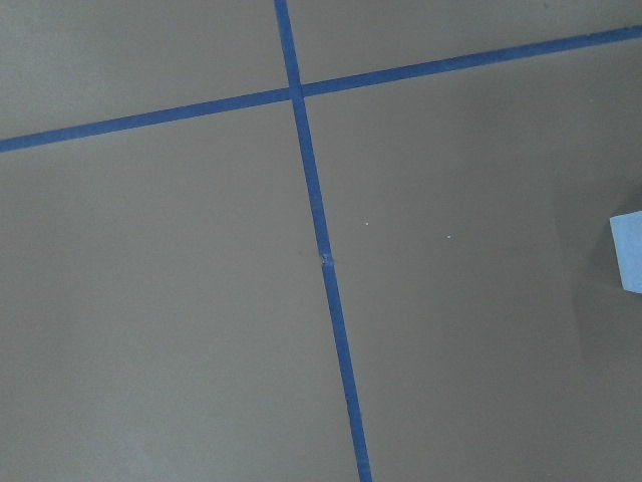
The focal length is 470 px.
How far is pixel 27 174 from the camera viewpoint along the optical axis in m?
0.383

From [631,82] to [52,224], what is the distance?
48.1 centimetres

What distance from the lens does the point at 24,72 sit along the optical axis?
0.382 m

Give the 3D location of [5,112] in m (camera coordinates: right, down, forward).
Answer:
(-0.260, -0.108, 0.382)

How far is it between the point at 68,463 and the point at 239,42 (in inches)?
14.76

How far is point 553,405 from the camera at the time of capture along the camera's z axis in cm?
37.7

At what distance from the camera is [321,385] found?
0.381m

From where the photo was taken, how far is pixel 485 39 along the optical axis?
371 mm

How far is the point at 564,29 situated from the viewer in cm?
37.0

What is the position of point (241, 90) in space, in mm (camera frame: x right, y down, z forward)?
(-65, -123, 377)

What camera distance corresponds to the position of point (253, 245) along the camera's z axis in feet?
1.246

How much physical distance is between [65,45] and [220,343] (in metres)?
0.275

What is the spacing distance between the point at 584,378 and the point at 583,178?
0.527ft

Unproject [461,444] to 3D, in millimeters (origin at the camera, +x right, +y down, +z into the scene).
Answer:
(114, 163, 379)

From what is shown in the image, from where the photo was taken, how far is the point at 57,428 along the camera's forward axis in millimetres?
387

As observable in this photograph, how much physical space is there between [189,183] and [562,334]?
32.5 centimetres

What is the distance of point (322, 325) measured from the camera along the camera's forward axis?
38.0 cm

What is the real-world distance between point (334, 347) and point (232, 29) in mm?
270
